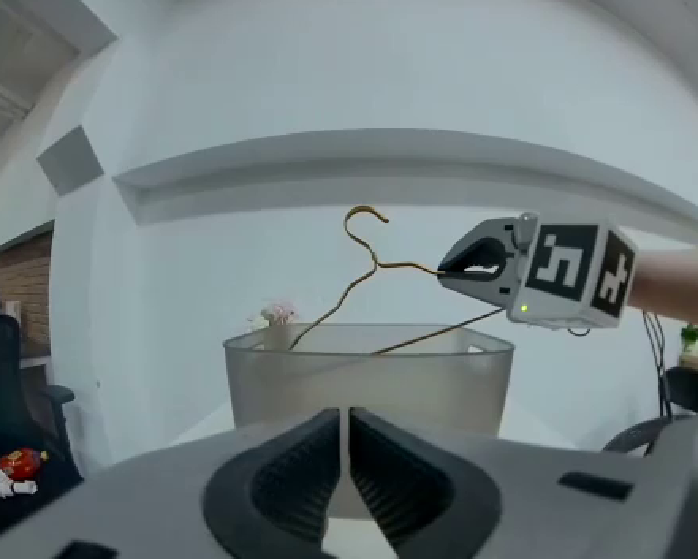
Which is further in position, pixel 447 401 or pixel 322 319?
pixel 322 319

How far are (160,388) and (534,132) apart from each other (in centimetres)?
153.2

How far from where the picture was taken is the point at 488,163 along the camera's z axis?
0.68m

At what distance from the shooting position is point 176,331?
71.8 centimetres

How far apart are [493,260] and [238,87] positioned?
33.02 inches

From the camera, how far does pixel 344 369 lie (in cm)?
22.5

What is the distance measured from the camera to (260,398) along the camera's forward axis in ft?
0.76

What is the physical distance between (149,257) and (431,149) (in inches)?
40.98

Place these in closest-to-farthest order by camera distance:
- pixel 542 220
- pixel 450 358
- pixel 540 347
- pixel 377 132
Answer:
pixel 542 220
pixel 450 358
pixel 377 132
pixel 540 347

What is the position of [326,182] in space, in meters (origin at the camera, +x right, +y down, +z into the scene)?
(-0.067, -0.302, 0.713)

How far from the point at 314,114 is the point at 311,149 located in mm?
101

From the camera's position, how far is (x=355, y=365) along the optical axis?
224 millimetres

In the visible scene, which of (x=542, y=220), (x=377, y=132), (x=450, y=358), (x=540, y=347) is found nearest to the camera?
(x=542, y=220)

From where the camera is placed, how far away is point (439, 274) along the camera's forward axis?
292mm

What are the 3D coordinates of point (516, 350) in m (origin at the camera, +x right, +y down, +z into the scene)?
(0.537, 0.224, 0.660)

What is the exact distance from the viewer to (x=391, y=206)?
699 millimetres

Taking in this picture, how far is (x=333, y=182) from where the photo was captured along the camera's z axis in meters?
0.71

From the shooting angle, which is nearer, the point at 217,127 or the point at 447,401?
the point at 447,401

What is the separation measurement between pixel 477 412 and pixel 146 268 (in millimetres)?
1060

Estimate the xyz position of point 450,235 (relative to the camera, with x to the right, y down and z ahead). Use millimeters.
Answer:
(305, -134, 687)

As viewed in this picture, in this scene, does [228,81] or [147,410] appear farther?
[147,410]

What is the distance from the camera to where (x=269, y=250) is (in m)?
0.71

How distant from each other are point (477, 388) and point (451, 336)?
204 millimetres
